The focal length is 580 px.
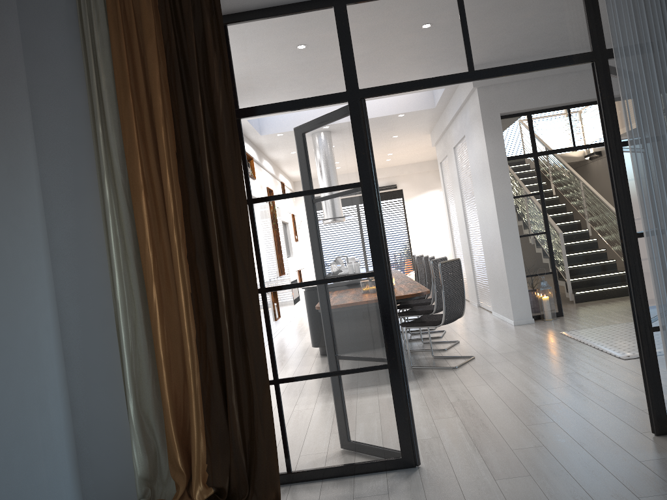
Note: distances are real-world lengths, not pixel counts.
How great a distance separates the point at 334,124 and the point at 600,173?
10780 millimetres

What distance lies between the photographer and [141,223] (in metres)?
3.00

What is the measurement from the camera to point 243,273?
2.91 m

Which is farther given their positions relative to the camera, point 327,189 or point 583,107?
point 583,107

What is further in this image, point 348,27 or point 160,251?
point 348,27

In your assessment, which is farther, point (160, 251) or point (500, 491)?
point (160, 251)

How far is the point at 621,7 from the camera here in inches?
117

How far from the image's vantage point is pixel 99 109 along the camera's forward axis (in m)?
3.07

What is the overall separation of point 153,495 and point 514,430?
2138 millimetres

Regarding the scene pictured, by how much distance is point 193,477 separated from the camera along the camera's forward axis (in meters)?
2.86

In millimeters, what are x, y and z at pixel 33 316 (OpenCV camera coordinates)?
(-1506, 408, 2900)

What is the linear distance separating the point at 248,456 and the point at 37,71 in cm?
235

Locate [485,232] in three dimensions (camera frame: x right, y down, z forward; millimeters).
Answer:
(2159, -30, 8197)

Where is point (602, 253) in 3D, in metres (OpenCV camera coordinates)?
(4.32, 0.30, 9.26)

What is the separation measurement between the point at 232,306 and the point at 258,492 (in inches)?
35.9

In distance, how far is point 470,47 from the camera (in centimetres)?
326

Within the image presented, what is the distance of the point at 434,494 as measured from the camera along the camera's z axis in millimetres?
2848

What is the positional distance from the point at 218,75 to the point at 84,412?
1933 mm

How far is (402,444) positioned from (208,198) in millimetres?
1721

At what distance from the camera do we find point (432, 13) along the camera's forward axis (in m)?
3.28

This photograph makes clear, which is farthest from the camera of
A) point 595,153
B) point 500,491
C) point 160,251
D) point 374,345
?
point 595,153

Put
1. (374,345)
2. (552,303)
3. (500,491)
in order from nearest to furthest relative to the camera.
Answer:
(500,491) → (374,345) → (552,303)

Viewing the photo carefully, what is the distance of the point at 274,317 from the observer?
3.29 meters
